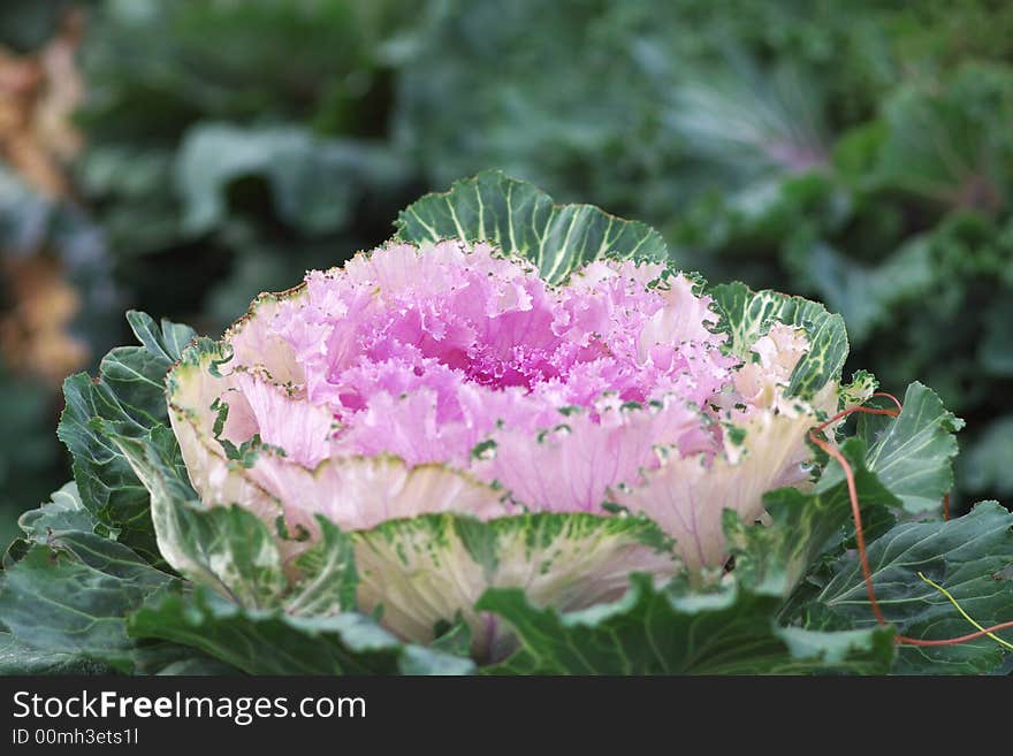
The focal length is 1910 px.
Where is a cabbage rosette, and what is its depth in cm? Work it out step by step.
Position in the image: (494, 430)
Endpoints: (143, 471), (839, 390)
Span in pixels = √((839 − 143)² + (471 − 390)²) = 701 px
Actual span ≈ 20.4 cm
Depth = focal length × actual span ÷ span in pixels = 1910 × 20.4 ÷ 701 = 55.6 cm
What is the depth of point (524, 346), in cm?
62.5
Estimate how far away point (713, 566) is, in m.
0.56
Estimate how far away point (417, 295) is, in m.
0.62
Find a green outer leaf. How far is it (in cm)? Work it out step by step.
Position in the image: (678, 636)
Endpoints: (478, 605), (892, 647)
Span in pixels = √((892 − 478)² + (647 − 605)²) = 416 px
Actual span ≈ 11.4 cm
Depth = focal length × actual span ÷ span in pixels = 1910 × 11.4 ÷ 416 = 52.3 cm
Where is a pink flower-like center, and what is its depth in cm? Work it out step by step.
Position in the image: (501, 353)
Endpoints: (273, 333), (732, 360)
Span in pixels = √((732 − 273)² + (360 − 333)²) = 460 px
Actual span ≈ 14.5 cm
Depth = focal length × actual span ÷ span in pixels = 1910 × 14.5 ÷ 460 = 60.2 cm
